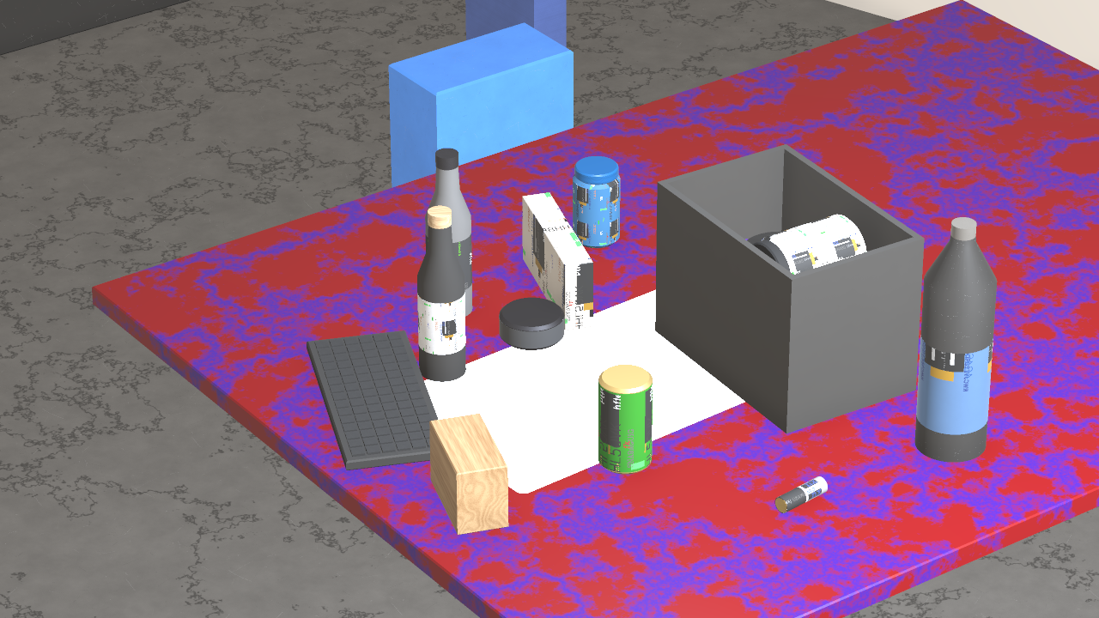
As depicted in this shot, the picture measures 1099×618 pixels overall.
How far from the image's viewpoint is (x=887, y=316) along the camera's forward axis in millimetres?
4528

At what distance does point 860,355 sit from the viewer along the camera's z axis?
14.871ft

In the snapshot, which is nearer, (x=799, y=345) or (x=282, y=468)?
(x=799, y=345)

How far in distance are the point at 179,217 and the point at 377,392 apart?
2.203 m

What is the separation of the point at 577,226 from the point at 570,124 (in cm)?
110.3

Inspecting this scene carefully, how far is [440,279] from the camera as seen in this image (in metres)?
4.562

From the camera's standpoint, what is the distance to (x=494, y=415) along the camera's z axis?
4562 millimetres

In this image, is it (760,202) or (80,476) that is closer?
(760,202)

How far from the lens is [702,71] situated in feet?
23.770

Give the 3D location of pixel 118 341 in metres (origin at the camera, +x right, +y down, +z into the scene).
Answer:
(-0.751, 0.056, 6.326)

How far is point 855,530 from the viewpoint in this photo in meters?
4.331

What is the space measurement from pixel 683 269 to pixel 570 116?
1.403m

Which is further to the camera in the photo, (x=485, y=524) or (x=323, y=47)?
(x=323, y=47)

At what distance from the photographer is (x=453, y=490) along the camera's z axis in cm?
430.8

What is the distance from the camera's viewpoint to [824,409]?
4.540 meters

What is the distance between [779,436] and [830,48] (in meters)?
1.117

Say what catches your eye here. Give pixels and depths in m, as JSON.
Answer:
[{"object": "bottle", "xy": [441, 303], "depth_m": 4.576}, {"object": "box", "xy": [557, 260], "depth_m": 4.730}]

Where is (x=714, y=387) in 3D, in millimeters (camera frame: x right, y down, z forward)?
(210, 100, 4619)
